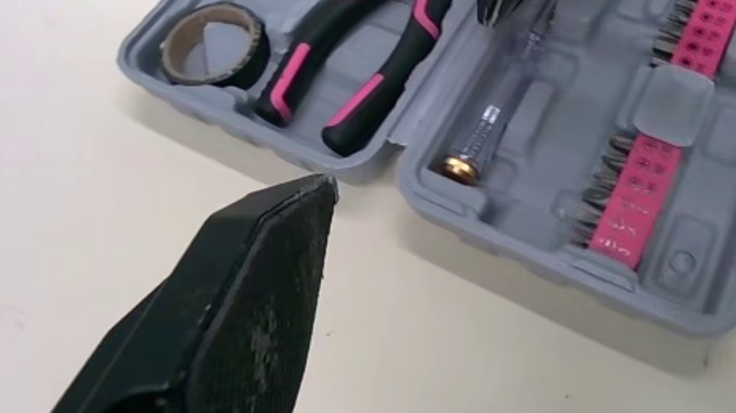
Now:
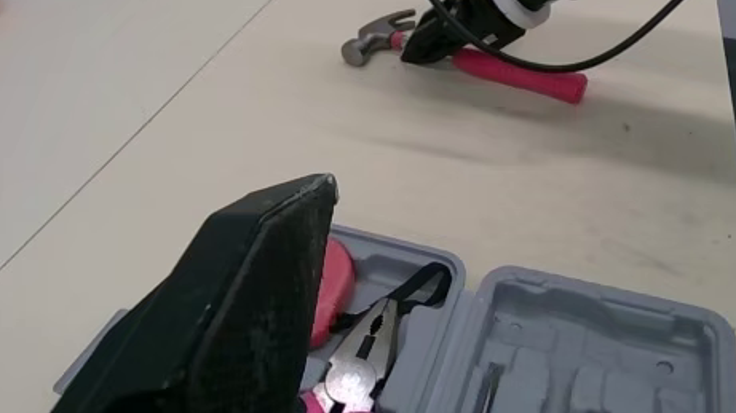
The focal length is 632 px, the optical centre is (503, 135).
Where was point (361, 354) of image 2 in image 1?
out of view
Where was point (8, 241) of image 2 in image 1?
out of view
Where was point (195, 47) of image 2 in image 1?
out of view
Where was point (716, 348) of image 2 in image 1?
out of view
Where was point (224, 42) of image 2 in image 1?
out of view
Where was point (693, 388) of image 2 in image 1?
out of view
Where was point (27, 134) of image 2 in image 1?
out of view
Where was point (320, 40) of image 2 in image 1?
out of view
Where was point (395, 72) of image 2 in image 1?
out of view
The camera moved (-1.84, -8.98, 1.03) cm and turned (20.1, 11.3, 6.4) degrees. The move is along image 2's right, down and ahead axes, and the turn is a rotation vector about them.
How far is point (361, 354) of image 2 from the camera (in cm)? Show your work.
Same point in image 1: out of view, so can't triangulate
Depth by eye ≈ 27.2 cm
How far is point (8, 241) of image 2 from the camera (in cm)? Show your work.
Same point in image 1: out of view, so can't triangulate
Depth by eye ≈ 33.2 cm
